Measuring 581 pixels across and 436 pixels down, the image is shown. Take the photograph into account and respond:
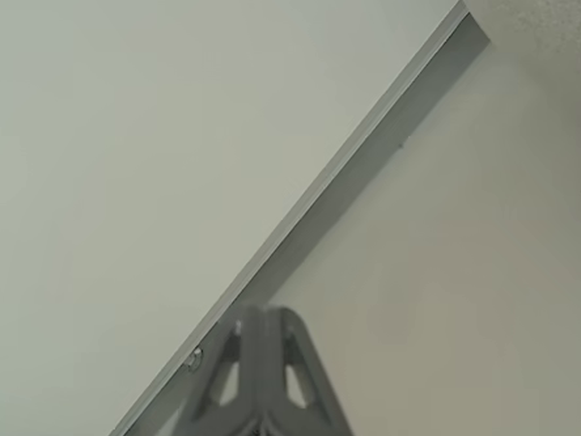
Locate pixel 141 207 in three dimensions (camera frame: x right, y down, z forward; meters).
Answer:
(-0.174, -0.012, 0.744)

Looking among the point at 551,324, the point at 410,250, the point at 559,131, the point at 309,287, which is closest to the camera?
the point at 551,324

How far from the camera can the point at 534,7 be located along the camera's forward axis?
0.329 meters

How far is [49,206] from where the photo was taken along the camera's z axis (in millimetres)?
709

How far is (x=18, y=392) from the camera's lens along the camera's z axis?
0.832 metres

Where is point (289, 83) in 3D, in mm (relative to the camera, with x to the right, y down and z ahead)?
(-2, -146, 718)

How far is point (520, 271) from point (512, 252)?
0.078ft

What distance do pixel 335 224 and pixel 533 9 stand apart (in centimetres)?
54.1

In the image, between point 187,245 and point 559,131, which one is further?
point 187,245

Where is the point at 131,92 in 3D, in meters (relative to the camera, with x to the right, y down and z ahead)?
(-0.166, -0.131, 0.673)

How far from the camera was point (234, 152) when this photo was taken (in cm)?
74.3

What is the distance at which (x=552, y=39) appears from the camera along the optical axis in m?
0.336

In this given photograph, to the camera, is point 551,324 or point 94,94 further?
point 94,94

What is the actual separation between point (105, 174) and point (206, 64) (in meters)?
0.165

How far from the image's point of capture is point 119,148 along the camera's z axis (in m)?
0.699

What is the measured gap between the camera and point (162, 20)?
64.5 centimetres

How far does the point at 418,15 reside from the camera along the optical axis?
721 millimetres

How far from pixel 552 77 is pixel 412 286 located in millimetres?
349

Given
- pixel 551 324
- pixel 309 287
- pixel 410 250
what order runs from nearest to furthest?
pixel 551 324 → pixel 410 250 → pixel 309 287

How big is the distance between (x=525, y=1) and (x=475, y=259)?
1.170 feet

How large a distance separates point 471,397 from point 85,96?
479mm

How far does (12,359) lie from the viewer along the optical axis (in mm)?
802

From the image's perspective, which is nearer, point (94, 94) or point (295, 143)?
point (94, 94)
